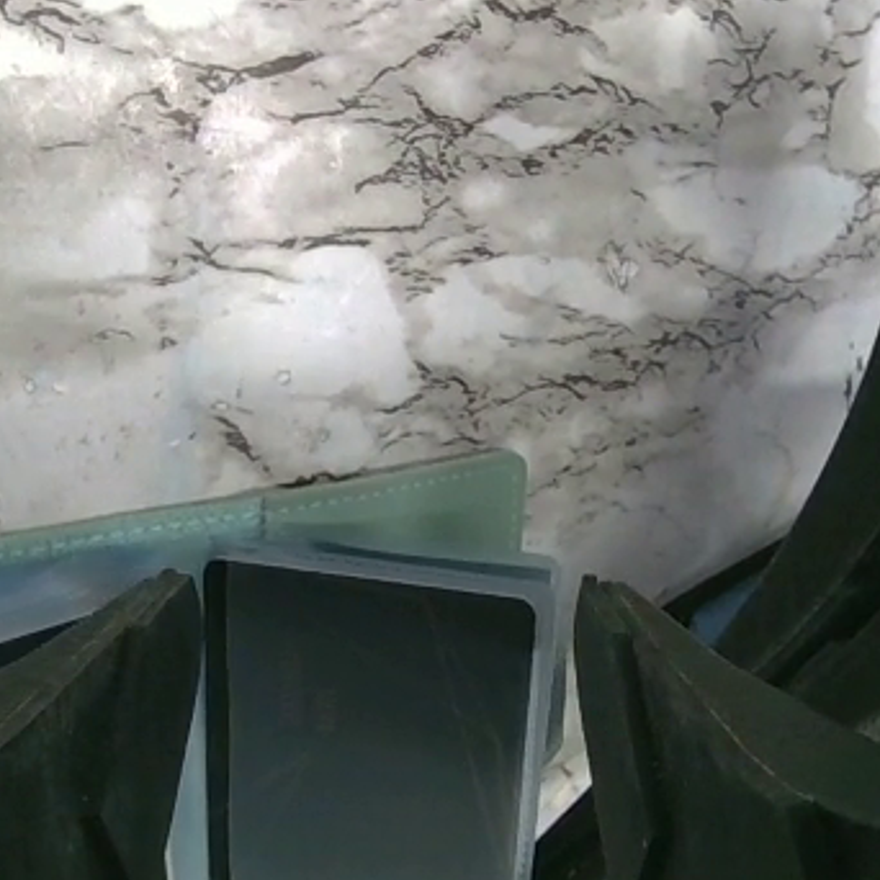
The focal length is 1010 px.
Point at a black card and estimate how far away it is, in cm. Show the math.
Location: (366, 696)
Edges: (212, 796), (518, 820)
Size in pixels = sqrt((518 - 212)**2 + (820 - 796)**2) = 307 px
Actual size ~ 5.1 cm
Depth = focal length * actual size / size in pixels = 1010 * 5.1 / 307 = 16.8 cm
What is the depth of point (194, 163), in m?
0.151
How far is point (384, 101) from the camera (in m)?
0.168
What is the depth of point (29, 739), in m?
0.087
